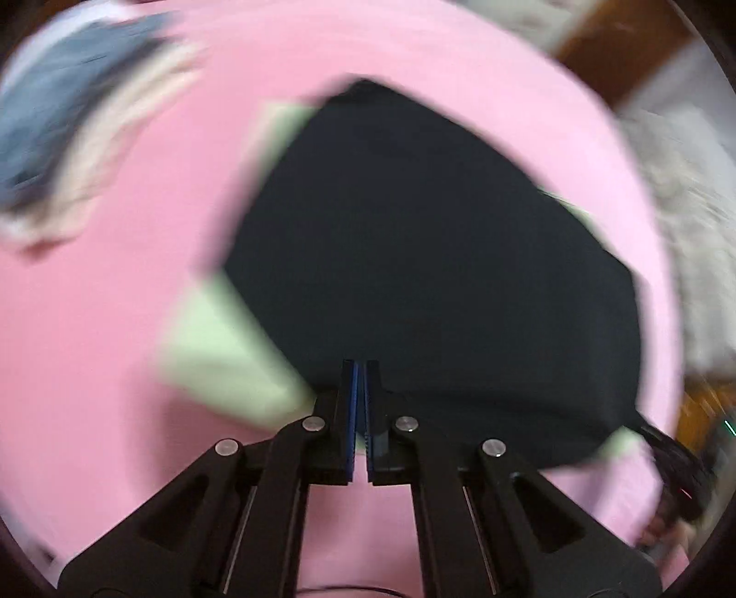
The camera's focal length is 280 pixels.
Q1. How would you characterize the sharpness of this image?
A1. Largely blurry, with the gripper sharper.

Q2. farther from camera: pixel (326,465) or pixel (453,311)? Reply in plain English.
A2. Pixel (453,311) is farther.

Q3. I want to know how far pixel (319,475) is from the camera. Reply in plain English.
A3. Roughly 7cm.

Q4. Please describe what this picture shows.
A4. A black two-fingered gripper is positioned over a piece of black fabric lying on top of a pale green item on a pink surface, with a pile of folded fabrics in the upper left corner.

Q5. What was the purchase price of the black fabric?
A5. That cannot be determined from the photo.

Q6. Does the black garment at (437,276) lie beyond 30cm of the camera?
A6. No.

